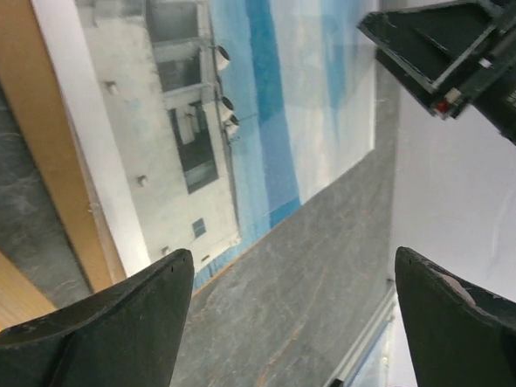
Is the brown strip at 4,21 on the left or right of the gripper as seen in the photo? left
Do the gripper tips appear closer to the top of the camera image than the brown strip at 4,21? no
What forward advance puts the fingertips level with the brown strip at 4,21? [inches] 1.6
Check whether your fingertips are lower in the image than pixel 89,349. no
